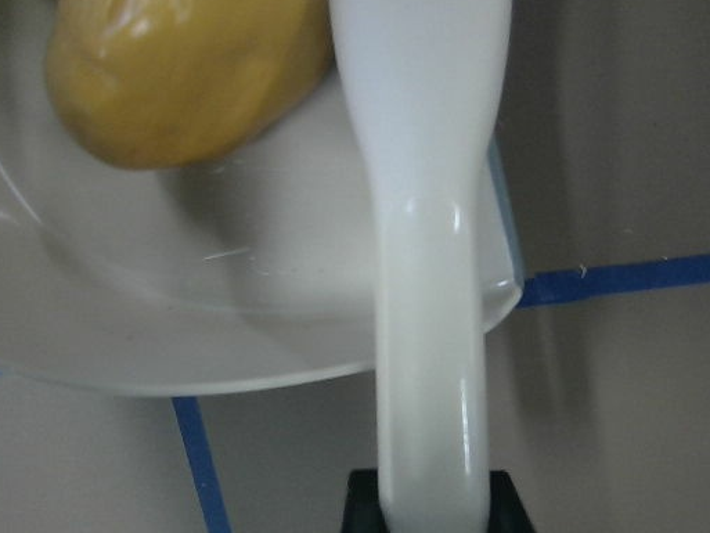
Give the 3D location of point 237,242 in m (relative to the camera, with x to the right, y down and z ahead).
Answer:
(-0.041, -0.008, 0.224)

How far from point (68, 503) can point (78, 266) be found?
0.119 meters

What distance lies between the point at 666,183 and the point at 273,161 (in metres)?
0.128

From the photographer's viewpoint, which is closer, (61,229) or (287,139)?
(287,139)

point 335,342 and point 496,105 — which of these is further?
point 335,342

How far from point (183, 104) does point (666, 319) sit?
0.170 meters

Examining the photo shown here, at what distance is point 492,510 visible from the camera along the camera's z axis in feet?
0.452

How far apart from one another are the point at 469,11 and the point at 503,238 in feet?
0.293

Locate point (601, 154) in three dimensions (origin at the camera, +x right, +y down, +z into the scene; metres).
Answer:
(0.081, -0.037, 0.206)

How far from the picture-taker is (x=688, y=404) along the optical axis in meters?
0.221

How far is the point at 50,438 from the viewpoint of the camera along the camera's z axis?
0.271 metres

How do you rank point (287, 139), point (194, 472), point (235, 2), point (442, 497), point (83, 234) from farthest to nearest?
point (194, 472)
point (83, 234)
point (287, 139)
point (235, 2)
point (442, 497)

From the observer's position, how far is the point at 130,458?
0.267 metres

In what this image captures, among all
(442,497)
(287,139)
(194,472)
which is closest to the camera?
(442,497)

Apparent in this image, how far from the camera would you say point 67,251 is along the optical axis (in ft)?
0.737

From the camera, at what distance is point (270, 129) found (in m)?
0.202

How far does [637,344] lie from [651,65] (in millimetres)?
93

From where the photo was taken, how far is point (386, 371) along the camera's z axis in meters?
0.135

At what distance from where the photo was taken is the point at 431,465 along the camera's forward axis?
0.131 m

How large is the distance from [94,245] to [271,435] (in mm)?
97

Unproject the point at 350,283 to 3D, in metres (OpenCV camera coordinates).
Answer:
(-0.001, 0.005, 0.211)

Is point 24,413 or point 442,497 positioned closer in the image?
point 442,497

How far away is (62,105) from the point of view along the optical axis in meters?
0.180
